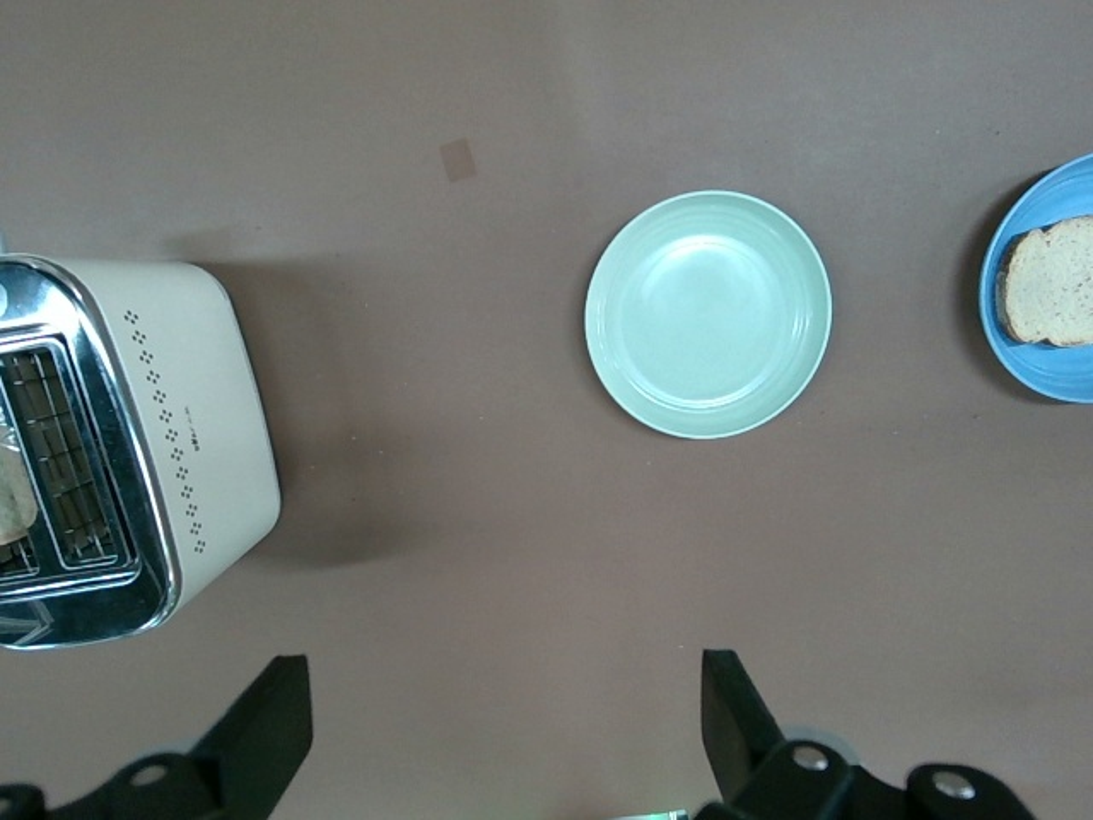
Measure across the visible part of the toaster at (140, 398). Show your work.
Physical size ≈ 24.9 cm
Opposite edges: (140, 263), (140, 631)
Size in the image = 631 - 263 = 368 px
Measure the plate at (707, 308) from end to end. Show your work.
Physical size ≈ 19.9 cm
Opposite edges: (708, 192), (708, 438)
Size in the image = 438 - 192 = 246 px
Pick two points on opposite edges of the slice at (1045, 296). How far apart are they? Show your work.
Physical size ≈ 8.8 cm
Opposite edges: (1045, 229), (1045, 340)
Size in the image = 340 - 229 = 111 px
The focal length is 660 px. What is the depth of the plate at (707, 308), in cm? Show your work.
Distance = focal length × physical size / size in the image = 660 × 19.9 / 246 = 53.4 cm
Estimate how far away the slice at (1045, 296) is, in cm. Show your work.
Distance = focal length × physical size / size in the image = 660 × 8.8 / 111 = 52.3 cm
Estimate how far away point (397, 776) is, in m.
0.653
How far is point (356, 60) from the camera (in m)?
0.521
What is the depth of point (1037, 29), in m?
0.507
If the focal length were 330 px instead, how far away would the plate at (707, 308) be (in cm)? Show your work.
Distance = focal length × physical size / size in the image = 330 × 19.9 / 246 = 26.7 cm
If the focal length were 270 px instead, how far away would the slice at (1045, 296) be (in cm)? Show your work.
Distance = focal length × physical size / size in the image = 270 × 8.8 / 111 = 21.4 cm
